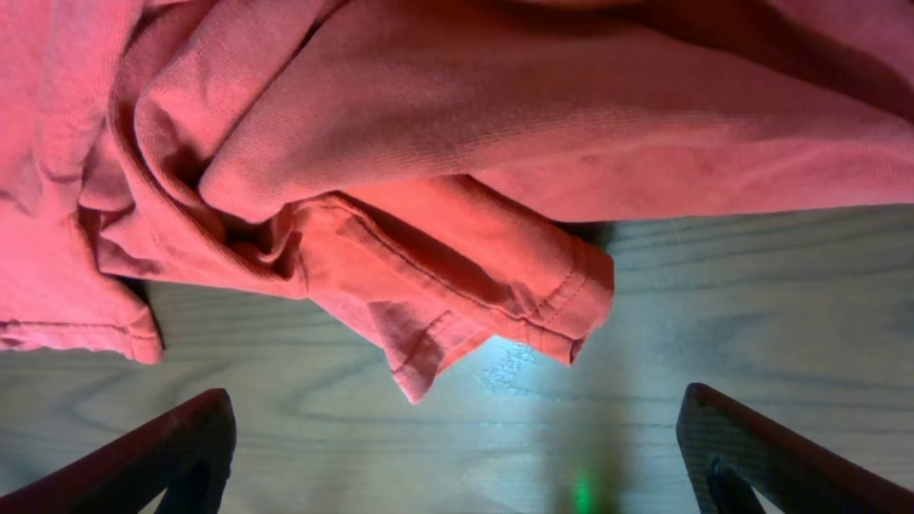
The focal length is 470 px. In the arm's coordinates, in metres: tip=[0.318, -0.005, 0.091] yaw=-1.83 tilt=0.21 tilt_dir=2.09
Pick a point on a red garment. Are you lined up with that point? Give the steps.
Red garment: at (334, 152)
Spot straight below the gripper: (487, 233)
Error right in the picture ≈ -0.044 m
Error up in the picture ≈ 0.034 m
Picture right, in the arm's axes = (cos(yaw), sin(yaw)) = (cos(-1.83), sin(-1.83)) = (-0.256, -0.967)
Picture up, in the arm's axes = (-sin(yaw), cos(yaw)) = (0.967, -0.256)
Move = error right × picture right + error up × picture up = -0.044 × (-0.256, -0.967) + 0.034 × (0.967, -0.256) = (0.044, 0.034) m
Target = tip + move = (0.318, -0.005) + (0.044, 0.034) = (0.362, 0.029) m
Distance to move = √(0.044² + 0.034²) = 0.056 m
Lined up (within 0.02 m)? 0.056 ≥ 0.02, so no
